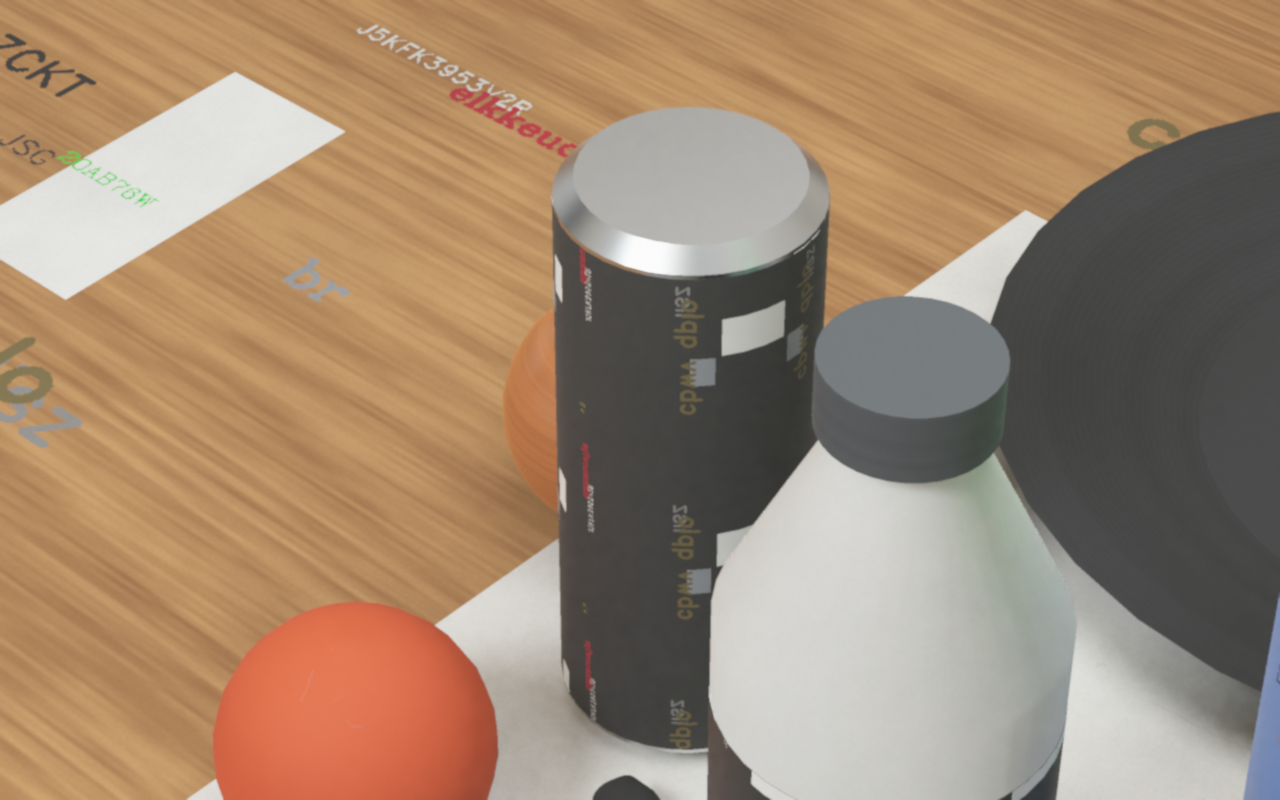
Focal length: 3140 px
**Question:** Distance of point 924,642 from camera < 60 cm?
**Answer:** Yep.

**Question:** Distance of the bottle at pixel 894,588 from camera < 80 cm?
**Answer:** Yep.

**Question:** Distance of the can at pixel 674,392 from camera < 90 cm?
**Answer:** Yep.

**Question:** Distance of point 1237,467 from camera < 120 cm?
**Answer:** Yep.

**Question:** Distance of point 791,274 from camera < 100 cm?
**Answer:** Yep.

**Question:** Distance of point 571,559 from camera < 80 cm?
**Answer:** Yep.

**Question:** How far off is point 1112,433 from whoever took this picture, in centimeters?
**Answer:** Approximately 72.8 cm.

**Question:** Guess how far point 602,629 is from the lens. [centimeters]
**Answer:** Approximately 64.5 cm.

